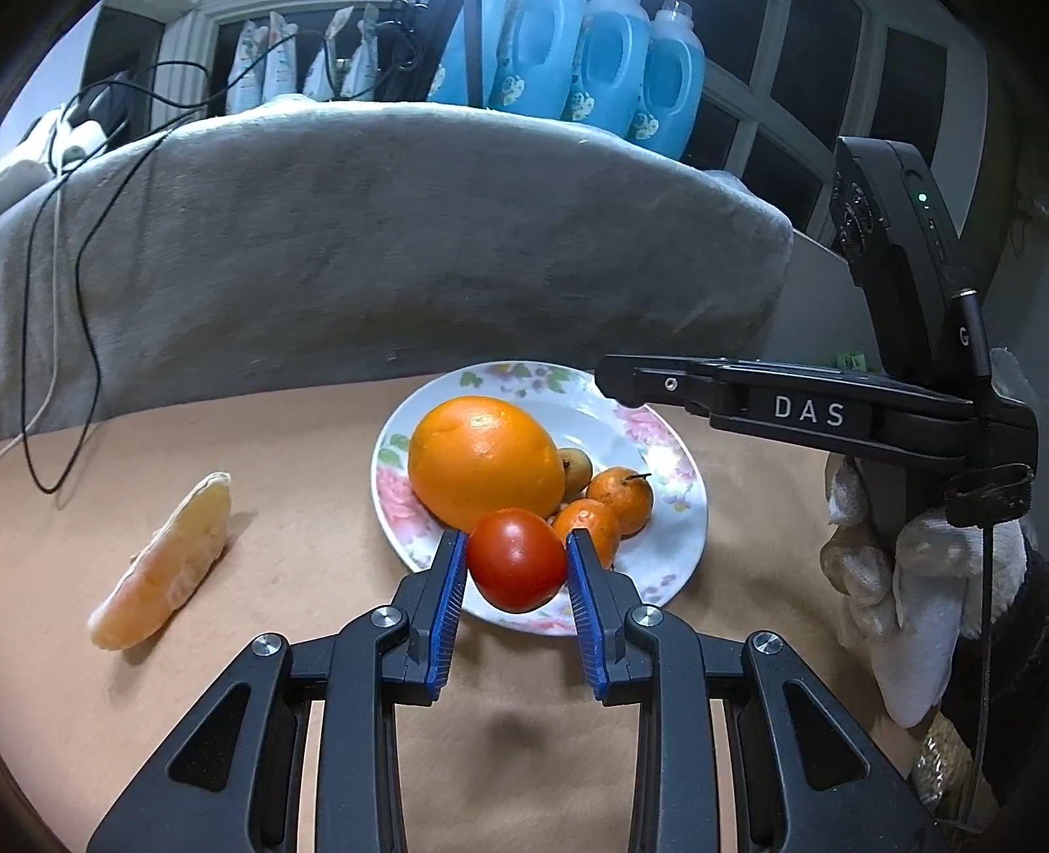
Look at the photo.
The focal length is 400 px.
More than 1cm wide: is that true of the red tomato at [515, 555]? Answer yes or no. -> Yes.
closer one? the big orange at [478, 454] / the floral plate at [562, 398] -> When the big orange at [478, 454] and the floral plate at [562, 398] are compared by distance to the camera, the closer is the big orange.
